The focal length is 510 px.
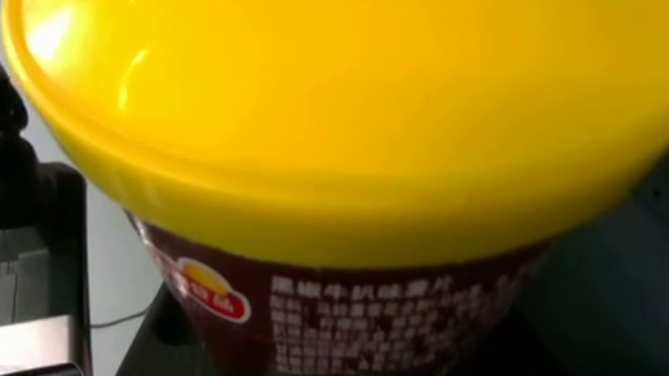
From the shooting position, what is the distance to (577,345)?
0.303 metres

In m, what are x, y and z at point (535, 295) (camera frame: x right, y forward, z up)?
(0.122, 0.324, -0.067)

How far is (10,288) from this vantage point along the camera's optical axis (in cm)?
45.4

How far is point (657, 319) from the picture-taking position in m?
0.318

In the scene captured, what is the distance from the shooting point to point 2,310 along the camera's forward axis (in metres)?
0.439

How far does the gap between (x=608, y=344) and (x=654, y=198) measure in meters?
0.124

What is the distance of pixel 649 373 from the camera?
0.969ft

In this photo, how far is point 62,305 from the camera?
0.454 m

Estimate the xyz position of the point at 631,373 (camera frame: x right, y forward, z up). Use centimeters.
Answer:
(16.3, 29.5, -10.3)

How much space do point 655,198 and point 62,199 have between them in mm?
545

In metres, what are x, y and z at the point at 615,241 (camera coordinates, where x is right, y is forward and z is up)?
(0.184, 0.355, -0.036)

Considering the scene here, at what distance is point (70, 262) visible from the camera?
0.487 m

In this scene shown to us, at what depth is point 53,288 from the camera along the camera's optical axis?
0.463m

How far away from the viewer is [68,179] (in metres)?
0.551
